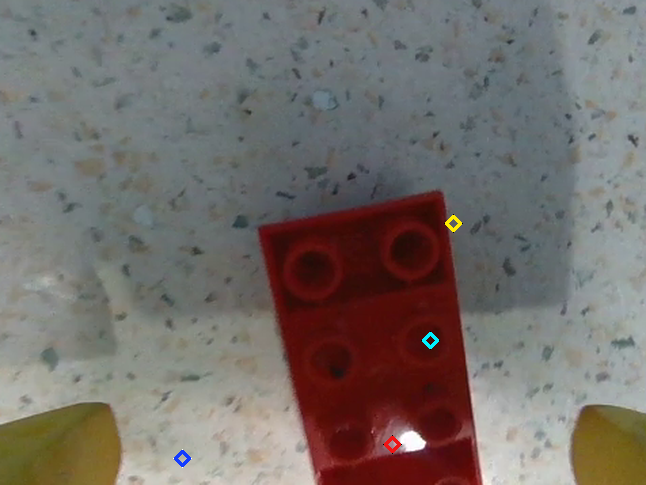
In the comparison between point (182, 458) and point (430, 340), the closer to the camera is point (430, 340).
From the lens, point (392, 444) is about 9.7 centimetres away.
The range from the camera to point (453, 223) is 10.8 centimetres.
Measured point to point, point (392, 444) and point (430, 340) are 2.1 centimetres apart.
